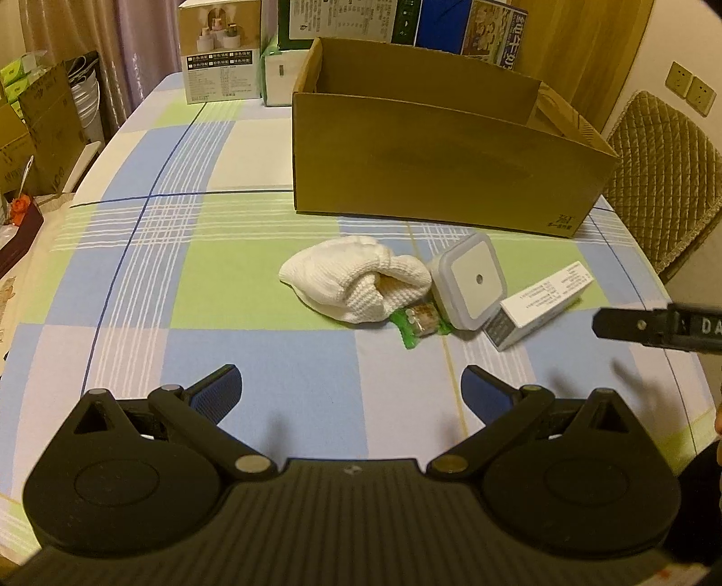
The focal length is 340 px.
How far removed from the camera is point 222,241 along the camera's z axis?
29.5 centimetres

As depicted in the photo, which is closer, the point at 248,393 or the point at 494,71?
the point at 248,393

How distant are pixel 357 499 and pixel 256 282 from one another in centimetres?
24.0

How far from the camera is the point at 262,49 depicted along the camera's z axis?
416mm

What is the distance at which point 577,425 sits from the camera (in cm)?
6.6

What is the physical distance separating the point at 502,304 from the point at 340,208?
0.177 m

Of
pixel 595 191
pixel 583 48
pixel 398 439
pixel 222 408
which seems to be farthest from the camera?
pixel 583 48

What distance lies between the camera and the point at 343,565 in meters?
0.036

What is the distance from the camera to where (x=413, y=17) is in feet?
1.196

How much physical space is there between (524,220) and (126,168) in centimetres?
49.4

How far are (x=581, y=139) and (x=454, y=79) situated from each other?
18.9 cm

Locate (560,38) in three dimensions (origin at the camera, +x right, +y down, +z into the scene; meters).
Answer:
(0.515, -0.625, 0.549)

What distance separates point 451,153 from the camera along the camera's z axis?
26.7cm

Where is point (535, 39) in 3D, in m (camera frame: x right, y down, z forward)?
(0.437, -0.600, 0.560)

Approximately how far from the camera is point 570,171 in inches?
10.71

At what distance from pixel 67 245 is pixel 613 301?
620 millimetres

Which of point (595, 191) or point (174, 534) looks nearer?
point (174, 534)

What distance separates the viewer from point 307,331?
251mm

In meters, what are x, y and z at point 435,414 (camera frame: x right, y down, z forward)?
(0.057, 0.089, 0.221)

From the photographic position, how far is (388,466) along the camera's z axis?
0.060 metres

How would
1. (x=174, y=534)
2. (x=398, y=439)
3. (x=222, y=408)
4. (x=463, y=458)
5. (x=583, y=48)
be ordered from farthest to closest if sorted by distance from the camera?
(x=583, y=48) → (x=398, y=439) → (x=222, y=408) → (x=463, y=458) → (x=174, y=534)

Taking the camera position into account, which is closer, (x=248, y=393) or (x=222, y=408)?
(x=222, y=408)

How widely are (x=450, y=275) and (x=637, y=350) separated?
10.06 inches
